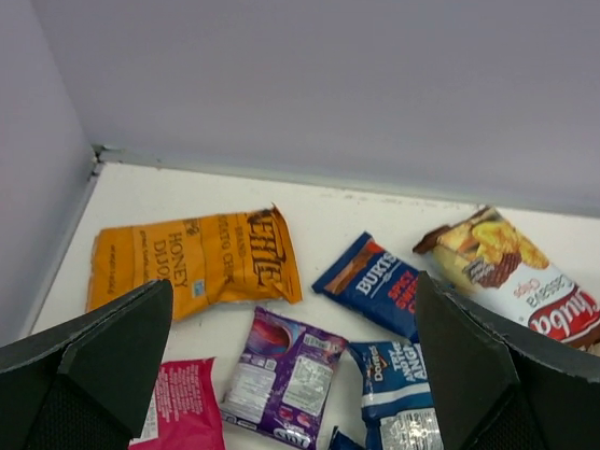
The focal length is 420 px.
1. Say whether the point at <133, 210> is located less than 90 cm from the camera that shot this. Return a boolean.
True
2. Determine whether the point at <581, 306> or the point at <73, 401> is closer to the camera. Use a full sentence.
For the point at <581, 306> versus the point at <73, 401>, closer to the camera is the point at <73, 401>.
3. Is distance camera to the point at <167, 137> smaller than 130 cm? Return a boolean.
True
4. Which is further into the scene, the point at <328, 236> or the point at <533, 306>? Use a full sentence.
Of the point at <328, 236> and the point at <533, 306>, the one farther from the camera is the point at <328, 236>.
